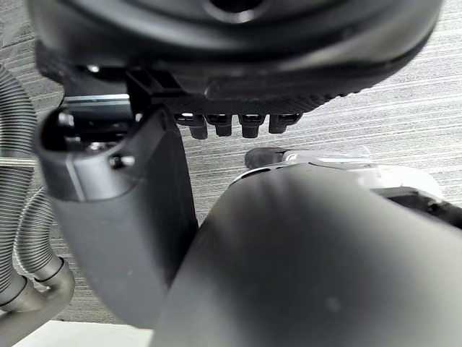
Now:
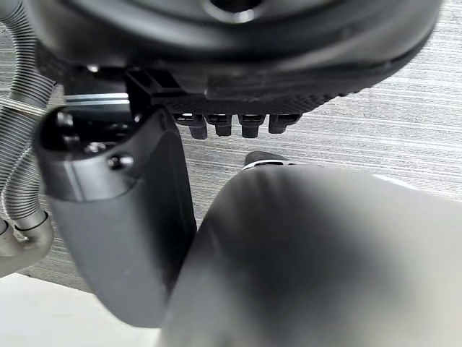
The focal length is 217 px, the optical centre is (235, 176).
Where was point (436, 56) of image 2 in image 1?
hidden
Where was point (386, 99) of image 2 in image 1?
hidden
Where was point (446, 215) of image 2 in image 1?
out of view
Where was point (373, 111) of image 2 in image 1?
hidden
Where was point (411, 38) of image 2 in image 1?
on the gripper
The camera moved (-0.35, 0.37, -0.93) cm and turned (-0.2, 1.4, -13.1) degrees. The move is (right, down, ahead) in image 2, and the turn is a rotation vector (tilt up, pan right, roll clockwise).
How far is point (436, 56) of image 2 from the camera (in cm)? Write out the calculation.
Same point in image 1: hidden, so can't triangulate
Depth: about 58.8 cm
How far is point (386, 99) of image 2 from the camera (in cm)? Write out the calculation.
Same point in image 1: hidden, so can't triangulate
Depth: about 60.9 cm
